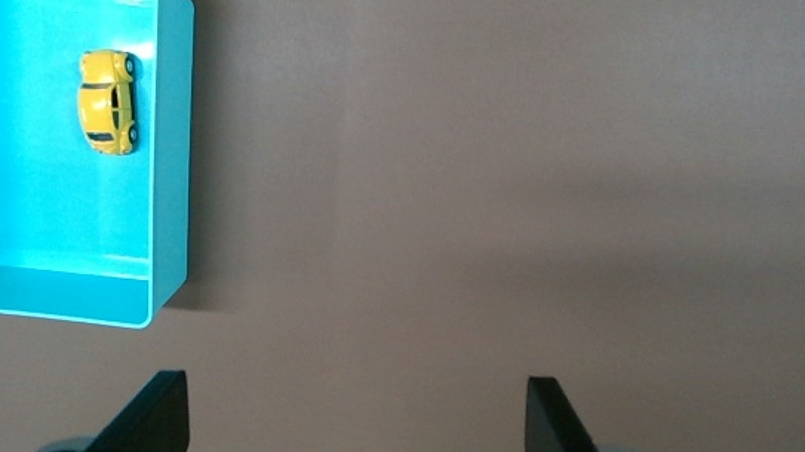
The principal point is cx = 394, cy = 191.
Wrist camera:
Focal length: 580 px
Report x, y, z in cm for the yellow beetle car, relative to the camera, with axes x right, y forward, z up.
(-28.1, 55.4, 9.2)
